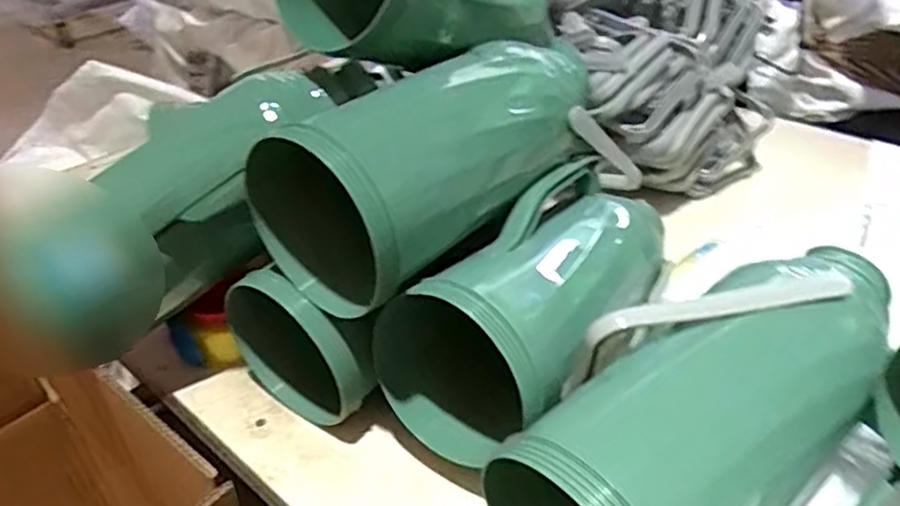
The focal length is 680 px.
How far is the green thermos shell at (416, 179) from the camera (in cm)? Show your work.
Opposite edges: (264, 245), (588, 84)
Real size ≈ 33.0 cm
Apparent size = √((588 − 264)² + (245 − 84)²) = 362 px
Distance from the camera = focal length × real size / apparent size = 680 × 33.0 / 362 = 62.0 cm
